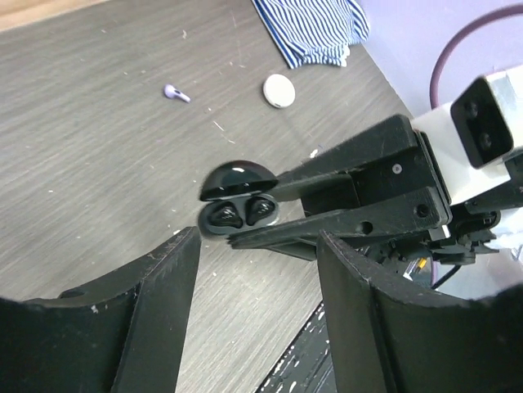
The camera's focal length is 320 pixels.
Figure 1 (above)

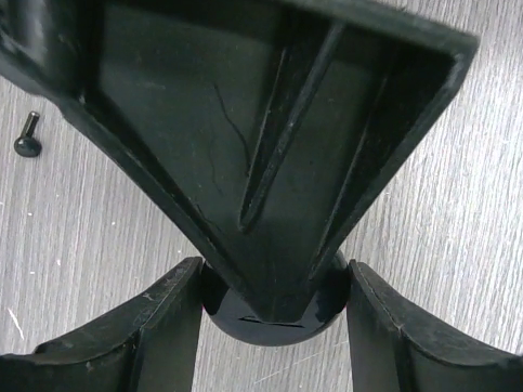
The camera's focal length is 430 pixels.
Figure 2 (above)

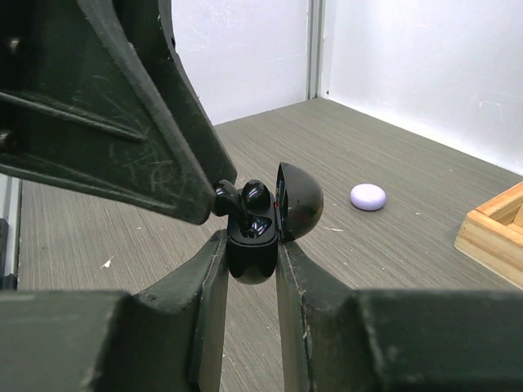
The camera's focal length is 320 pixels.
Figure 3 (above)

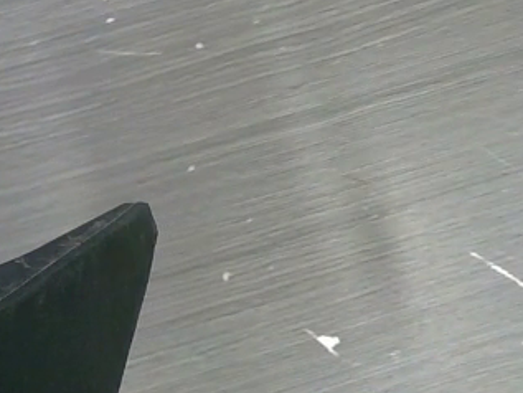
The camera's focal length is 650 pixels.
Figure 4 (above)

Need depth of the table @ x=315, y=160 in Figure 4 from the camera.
376 millimetres.

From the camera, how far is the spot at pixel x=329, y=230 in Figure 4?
374 millimetres.

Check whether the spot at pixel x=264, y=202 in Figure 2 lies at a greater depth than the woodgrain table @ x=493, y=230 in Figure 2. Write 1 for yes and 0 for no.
0

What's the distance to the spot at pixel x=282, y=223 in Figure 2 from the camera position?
95 millimetres.

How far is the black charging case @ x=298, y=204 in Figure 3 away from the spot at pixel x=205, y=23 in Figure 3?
683 millimetres.

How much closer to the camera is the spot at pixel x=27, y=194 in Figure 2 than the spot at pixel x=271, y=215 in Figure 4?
63 millimetres.

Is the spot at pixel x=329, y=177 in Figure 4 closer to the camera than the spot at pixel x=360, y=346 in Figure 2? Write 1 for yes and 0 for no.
0

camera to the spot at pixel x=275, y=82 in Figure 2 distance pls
79 millimetres.

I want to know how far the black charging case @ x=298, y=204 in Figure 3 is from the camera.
119 millimetres.

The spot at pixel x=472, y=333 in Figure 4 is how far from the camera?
363 millimetres.

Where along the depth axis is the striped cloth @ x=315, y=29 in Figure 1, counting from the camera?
537 millimetres.

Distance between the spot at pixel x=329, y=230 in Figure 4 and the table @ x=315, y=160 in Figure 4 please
41 millimetres.

